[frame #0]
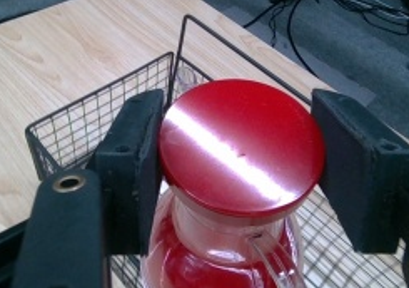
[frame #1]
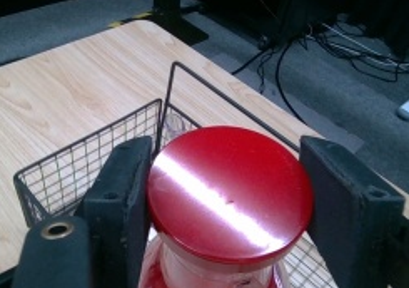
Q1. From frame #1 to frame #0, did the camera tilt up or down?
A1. down

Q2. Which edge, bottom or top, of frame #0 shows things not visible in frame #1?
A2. bottom

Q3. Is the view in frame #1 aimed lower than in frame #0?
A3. no

